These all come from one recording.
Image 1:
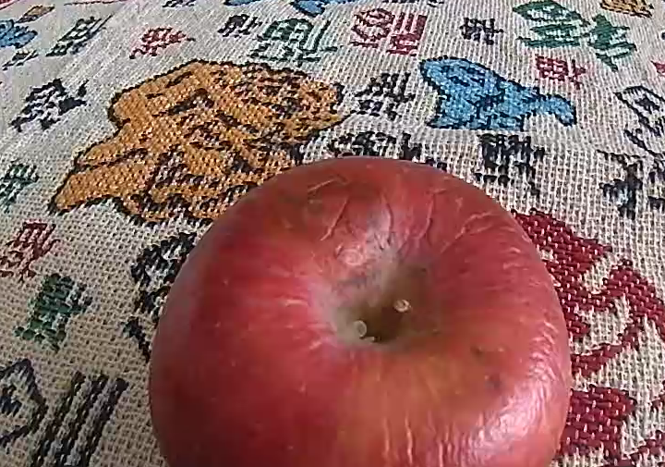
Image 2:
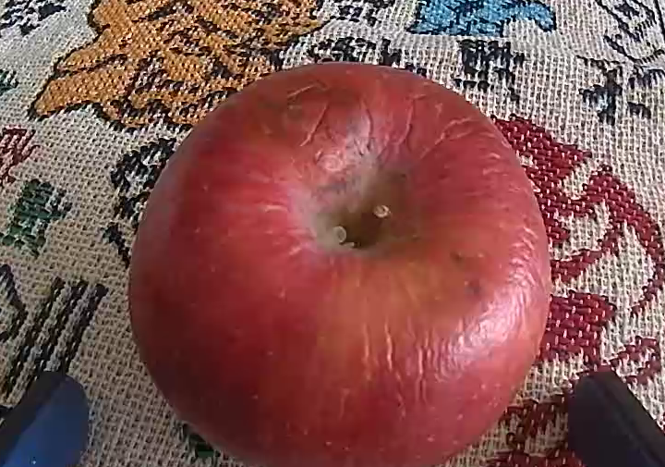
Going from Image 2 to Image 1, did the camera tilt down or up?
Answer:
Up
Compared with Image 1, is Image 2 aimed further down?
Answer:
Yes
